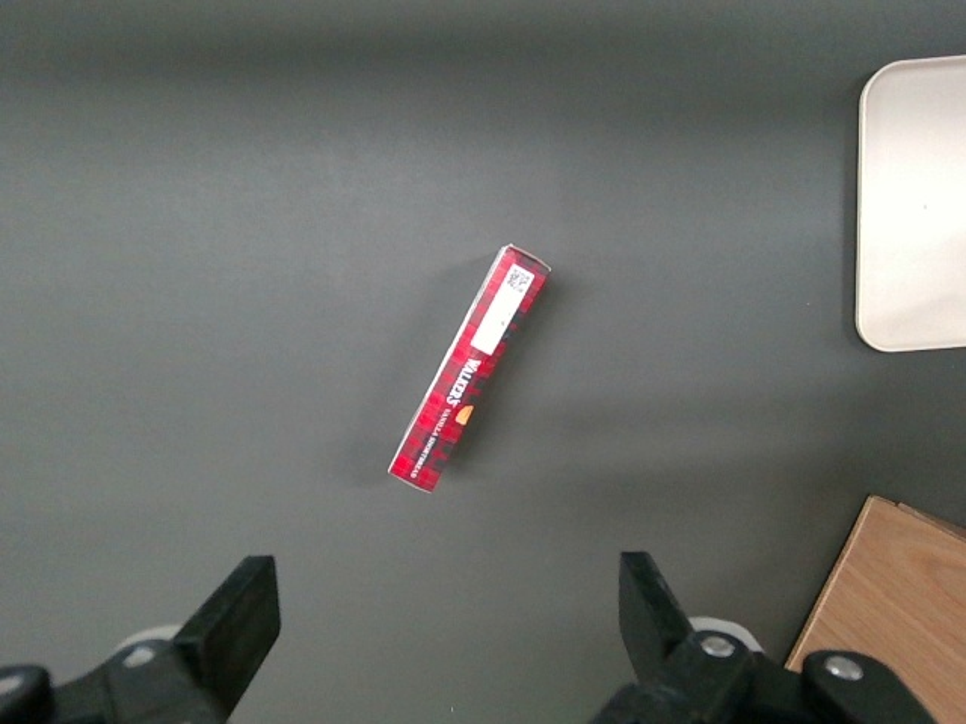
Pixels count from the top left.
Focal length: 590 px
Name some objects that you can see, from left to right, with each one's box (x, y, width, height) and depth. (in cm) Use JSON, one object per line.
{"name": "red plaid box", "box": [388, 246, 161, 246], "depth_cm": 46.5}
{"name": "white tray", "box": [856, 56, 110, 295], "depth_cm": 54.9}

